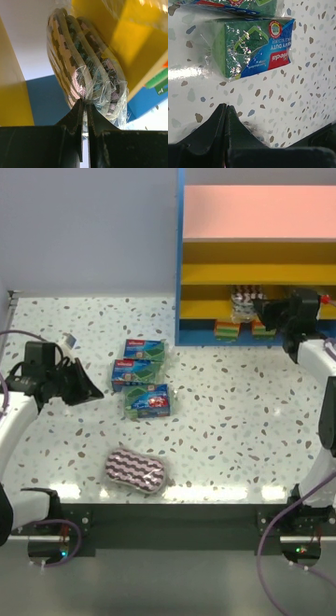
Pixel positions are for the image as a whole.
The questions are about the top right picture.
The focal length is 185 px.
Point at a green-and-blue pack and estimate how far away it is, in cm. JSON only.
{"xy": [250, 47], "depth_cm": 23.0}
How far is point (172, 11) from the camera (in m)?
0.227
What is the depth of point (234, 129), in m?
0.092
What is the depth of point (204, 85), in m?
0.282
